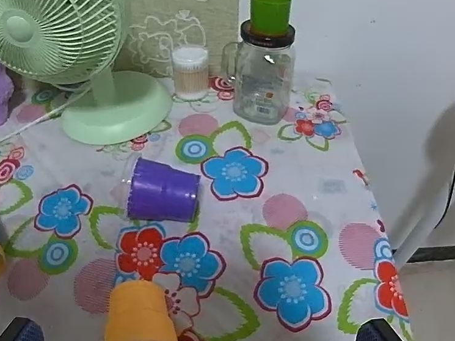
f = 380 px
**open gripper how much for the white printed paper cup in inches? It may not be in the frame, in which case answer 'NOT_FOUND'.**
NOT_FOUND

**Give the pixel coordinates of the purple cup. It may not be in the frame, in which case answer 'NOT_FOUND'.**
(164, 191)

